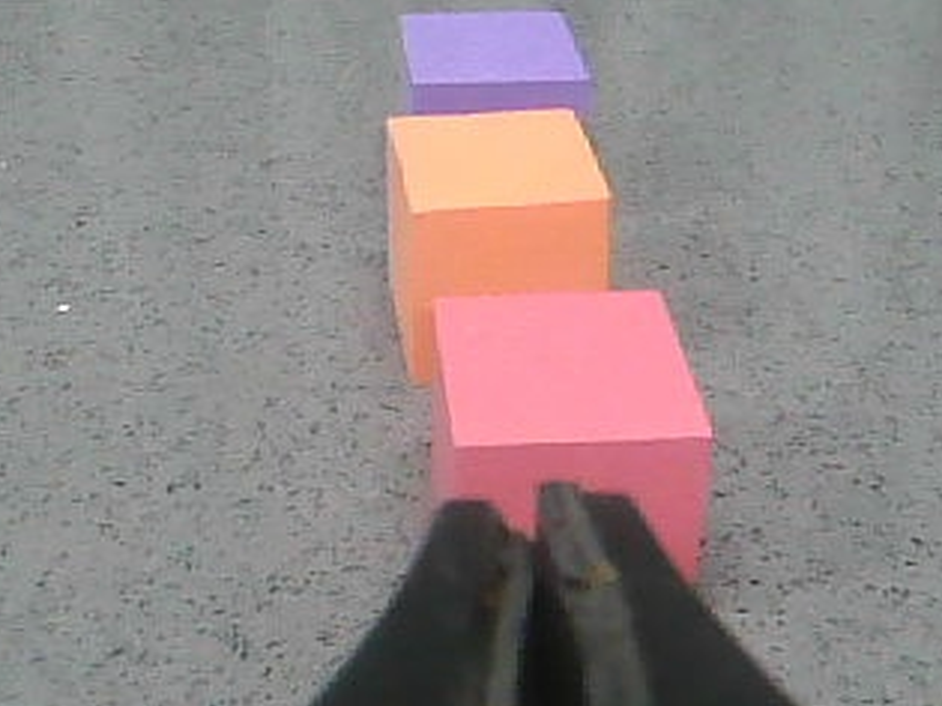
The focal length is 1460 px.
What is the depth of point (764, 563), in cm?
38.6
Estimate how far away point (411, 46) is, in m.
0.514
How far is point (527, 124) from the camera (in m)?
0.460
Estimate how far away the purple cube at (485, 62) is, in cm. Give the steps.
Actual size ≈ 6.1 cm
Opposite edges: (408, 62), (584, 62)
Size in pixels = 584 − 408 = 176 px
Distance from the camera = focal length × actual size ÷ size in pixels = 1460 × 6.1 ÷ 176 = 50.6 cm
